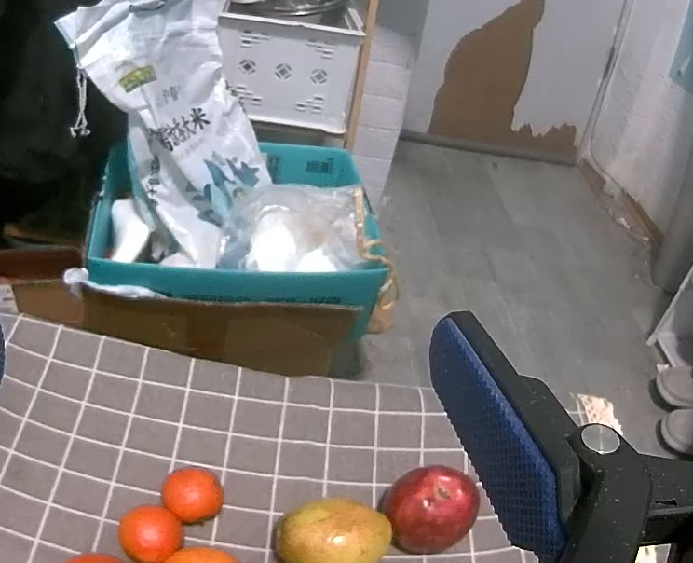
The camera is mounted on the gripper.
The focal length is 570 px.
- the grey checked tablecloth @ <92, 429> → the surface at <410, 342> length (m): 0.77
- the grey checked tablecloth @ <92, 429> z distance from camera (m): 0.42
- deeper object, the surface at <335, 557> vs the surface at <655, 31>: surface at <655, 31>
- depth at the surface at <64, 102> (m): 0.63
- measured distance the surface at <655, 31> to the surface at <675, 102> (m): 0.23
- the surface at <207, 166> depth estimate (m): 0.66
